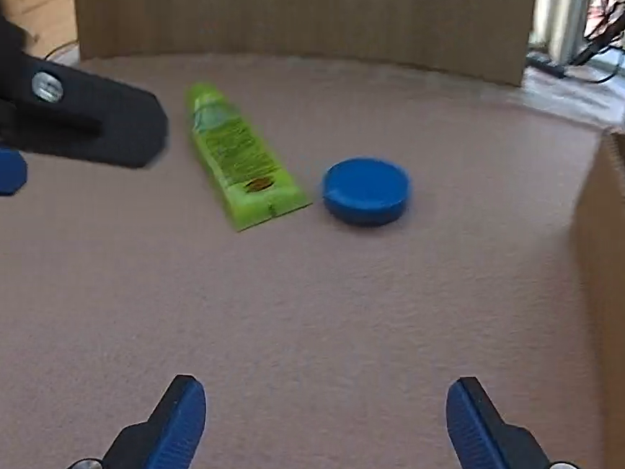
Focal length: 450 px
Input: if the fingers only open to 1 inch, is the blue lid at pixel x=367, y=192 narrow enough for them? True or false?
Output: False.
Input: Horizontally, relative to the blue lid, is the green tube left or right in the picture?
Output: Left.
